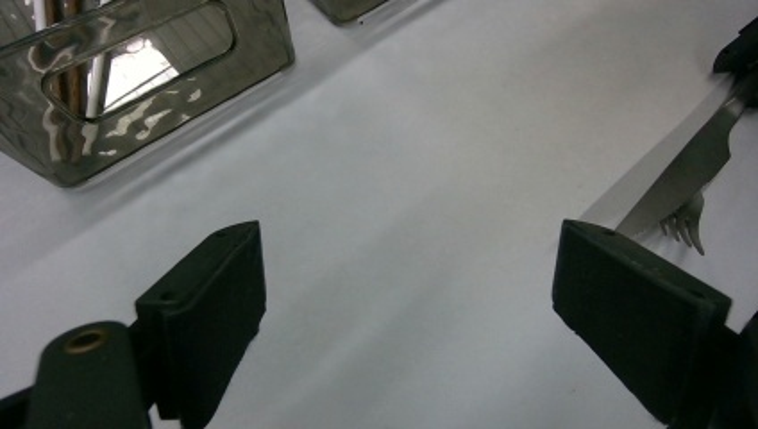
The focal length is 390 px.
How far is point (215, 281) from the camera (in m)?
0.07
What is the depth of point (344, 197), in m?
0.20
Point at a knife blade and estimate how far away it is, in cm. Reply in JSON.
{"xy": [694, 165], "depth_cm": 21.3}
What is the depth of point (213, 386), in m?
0.07
